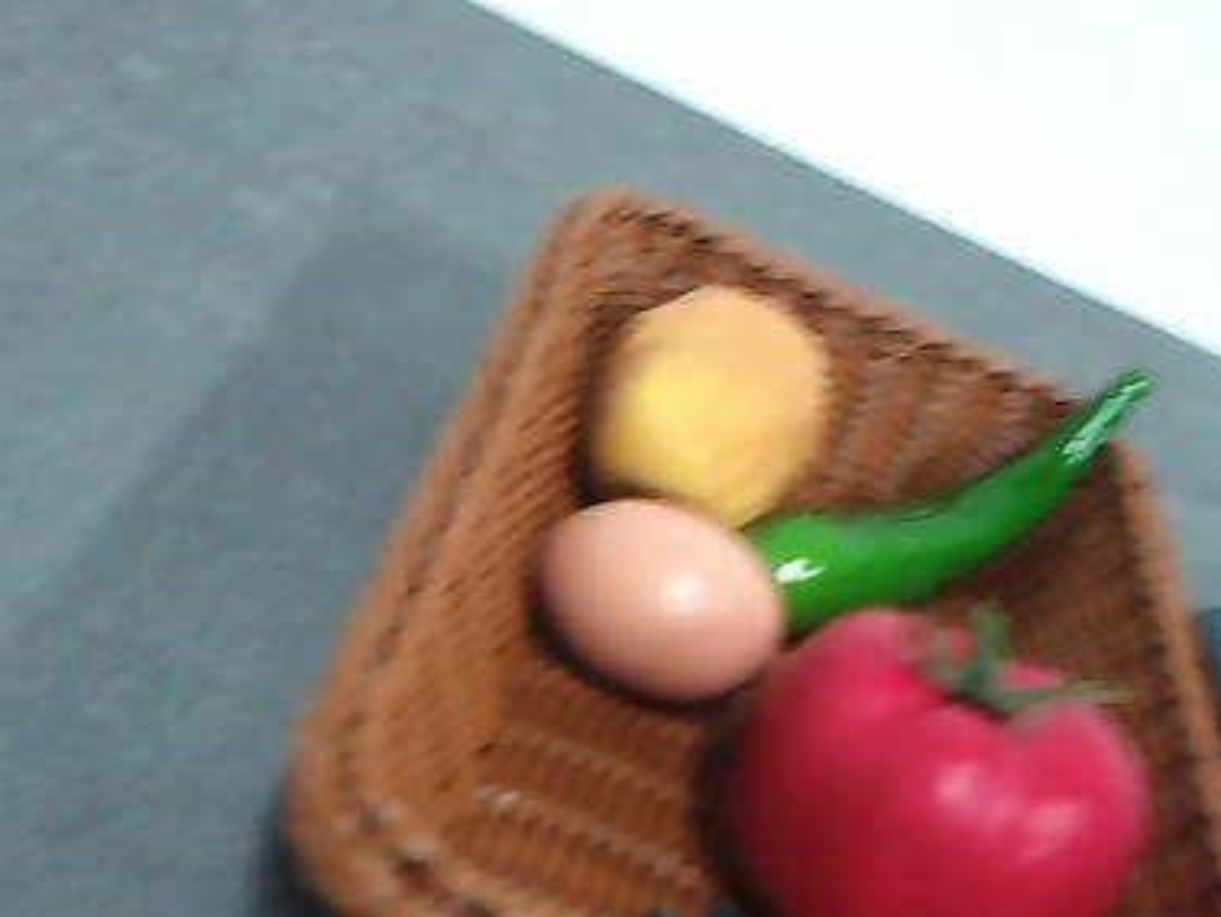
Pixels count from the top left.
If a strip of tape covers one side edge of the picture far enough to hide the green chili pepper @ (944, 529) but not the egg @ (659, 601), which edge is it on: left or right?
(A) right
(B) left
A
Which side of the photo is the green chili pepper @ (944, 529) on, right or left?
(A) left
(B) right
B
Split the photo with one vertical cut so the tomato @ (934, 808) and the egg @ (659, 601) land in different parts: is the tomato @ (934, 808) in the right or left part?
(A) right
(B) left
A
For someone facing the lens head-on, which arm, left or right, would have to reach across their body to touch the tomato @ (934, 808)?
(A) right
(B) left
A
If a printer prints this photo starting from its bottom edge, which of the tomato @ (934, 808) or the egg @ (659, 601) gets printed first?
(A) the tomato
(B) the egg
A
